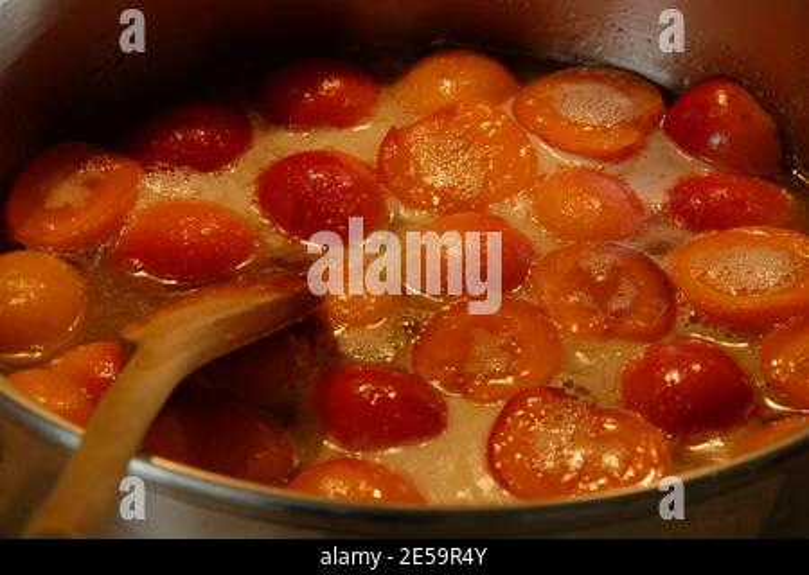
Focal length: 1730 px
**Give the depth of the halved apricot @ column 572, row 446 relative to the camera. Measure in meters.**
approx. 0.504 m

**Estimate the physical length of the halved apricot @ column 572, row 446 from the picture. Measure in meters.**
approx. 0.052 m

